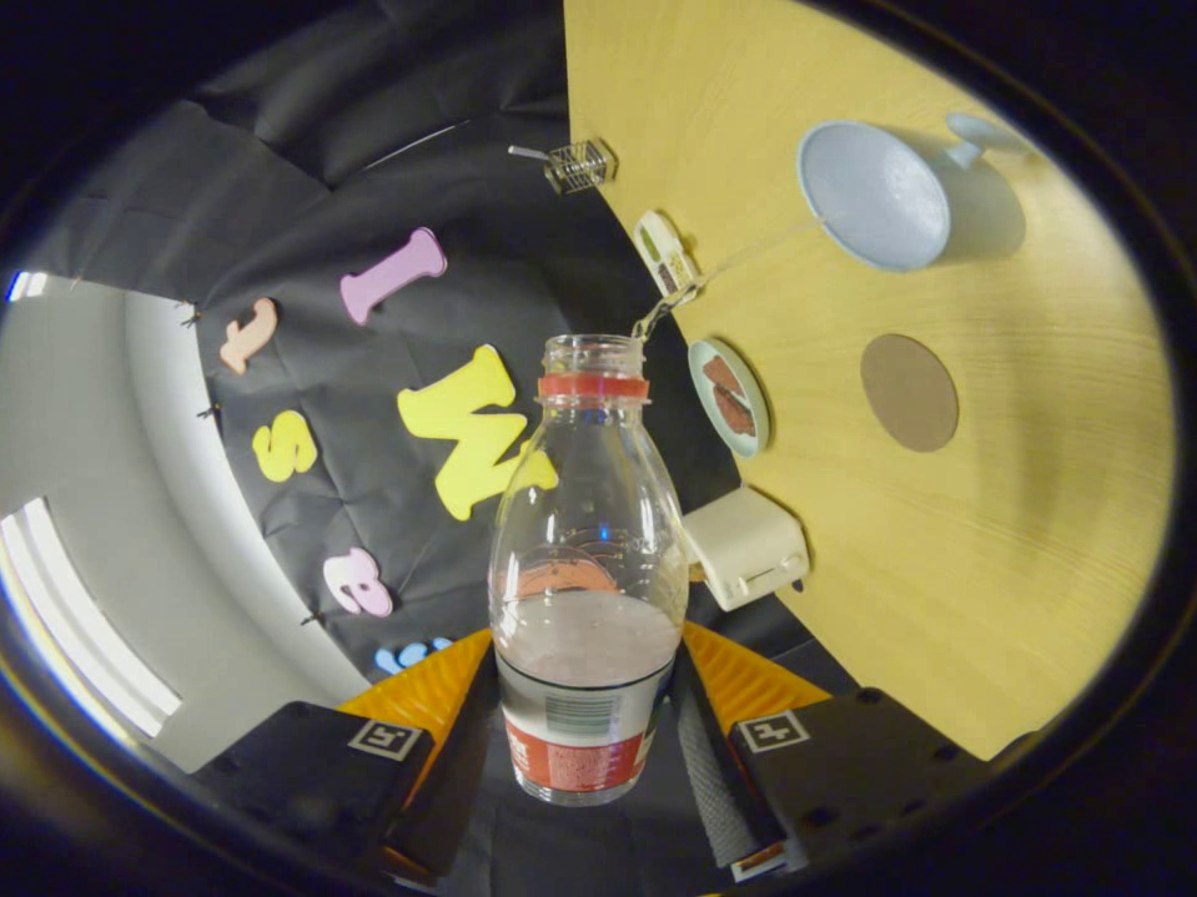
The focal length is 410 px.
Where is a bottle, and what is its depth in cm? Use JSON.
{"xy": [592, 562], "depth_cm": 9.7}
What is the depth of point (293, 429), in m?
0.98
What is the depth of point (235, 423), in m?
1.02
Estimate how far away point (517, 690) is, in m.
0.10
